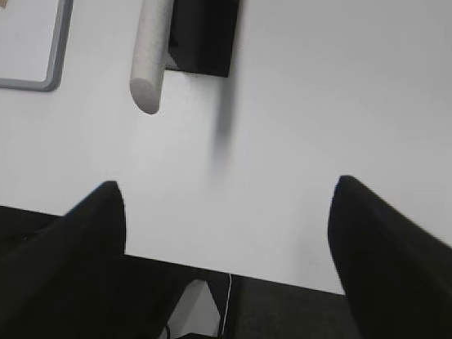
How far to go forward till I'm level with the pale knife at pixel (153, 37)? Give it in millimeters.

167 mm

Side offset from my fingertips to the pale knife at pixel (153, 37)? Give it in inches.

Left by 1.8 in

